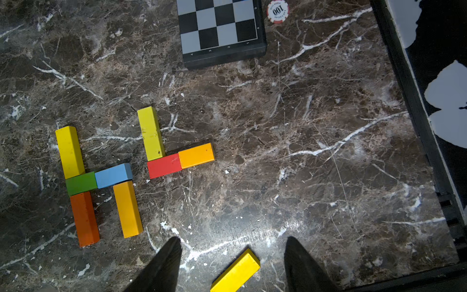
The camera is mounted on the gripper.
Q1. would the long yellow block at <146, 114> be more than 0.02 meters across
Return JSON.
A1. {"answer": true}

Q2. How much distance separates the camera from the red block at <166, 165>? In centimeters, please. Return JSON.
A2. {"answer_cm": 29.0}

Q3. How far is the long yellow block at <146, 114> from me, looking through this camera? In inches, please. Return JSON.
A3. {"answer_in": 11.7}

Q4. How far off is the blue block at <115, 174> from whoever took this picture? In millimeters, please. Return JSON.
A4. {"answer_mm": 297}

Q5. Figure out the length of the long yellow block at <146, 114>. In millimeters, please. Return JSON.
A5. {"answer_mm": 89}

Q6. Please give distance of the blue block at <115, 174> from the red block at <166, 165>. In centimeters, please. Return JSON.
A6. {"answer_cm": 9.6}

